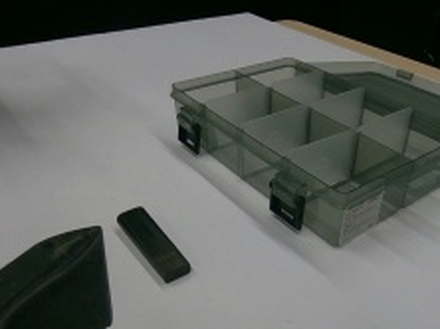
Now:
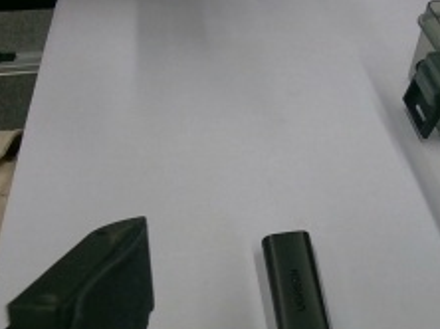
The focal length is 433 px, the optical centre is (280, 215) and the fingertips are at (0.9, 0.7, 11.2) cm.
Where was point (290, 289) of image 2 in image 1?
[141, 231]
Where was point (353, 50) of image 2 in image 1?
[139, 125]
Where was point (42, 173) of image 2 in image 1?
out of view
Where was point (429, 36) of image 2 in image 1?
[179, 100]
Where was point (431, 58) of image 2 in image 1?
[183, 110]
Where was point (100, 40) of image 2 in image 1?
out of view
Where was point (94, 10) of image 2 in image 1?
out of view
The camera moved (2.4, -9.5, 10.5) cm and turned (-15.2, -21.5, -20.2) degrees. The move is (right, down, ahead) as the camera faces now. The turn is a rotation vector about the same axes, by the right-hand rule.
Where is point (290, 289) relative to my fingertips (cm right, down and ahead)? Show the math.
Match in image 1: (141, 231)
Lens distortion: small
Without the rotation = (141, 231) rotated by (15.2, 21.5, 20.2) degrees = (327, 97)
Disparity in y = 97 - 289 = -192 px
Pixels from centre = 97 - 215 = -118 px
Depth = (focal length · move down - pixels from centre · move ahead) / disparity = (433 · (-9.5) - (-118) · 10.5) / (-192) = (-4113.5 - (-1239)) / (-192) = -2874.5 / (-192) = 15.0 cm
Right of the camera = (x - centre x) · depth / focal length = (290 - 280) · 15.0 / 433 = 0.3 cm
Down from the camera = (y - centre y) · depth / focal length = (289 - 215) · 15.0 / 433 = 2.6 cm
From the fingertips = (right, down, depth) - fingertips = (0.3, 2.6, 15.0) - (0.9, 0.7, 11.2) = (-0.6, 1.9, 3.8) cm
Between the fingers? no
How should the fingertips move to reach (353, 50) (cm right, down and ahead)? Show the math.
Match in image 1: (139, 125)
Lens distortion: small
Without the rotation = (139, 125) rotated by (15.2, 21.5, 20.2) degrees = (362, -17)
Disparity in y = -17 - 50 = -67 px
Pixels from centre = -17 - 215 = -232 px
Depth = (focal length · move down - pixels from centre · move ahead) / disparity = (433 · (-9.5) - (-232) · 10.5) / (-67) = (-4113.5 - (-2436)) / (-67) = -1677.5 / (-67) = 25.0 cm
Right of the camera = (x - centre x) · depth / focal length = (353 - 280) · 25.0 / 433 = 4.2 cm
Down from the camera = (y - centre y) · depth / focal length = (50 - 215) · 25.0 / 433 = -9.5 cm
From the fingertips = (right, down, depth) - fingertips = (4.2, -9.5, 25.0) - (0.9, 0.7, 11.2) = (3.3, -10.2, 13.8) cm
Between the fingers? no
